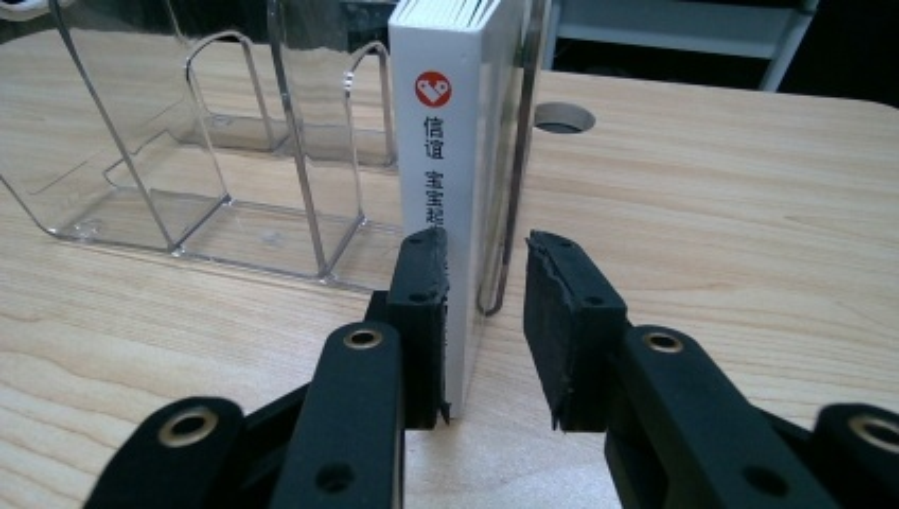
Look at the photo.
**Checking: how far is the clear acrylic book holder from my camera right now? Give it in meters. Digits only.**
0.192

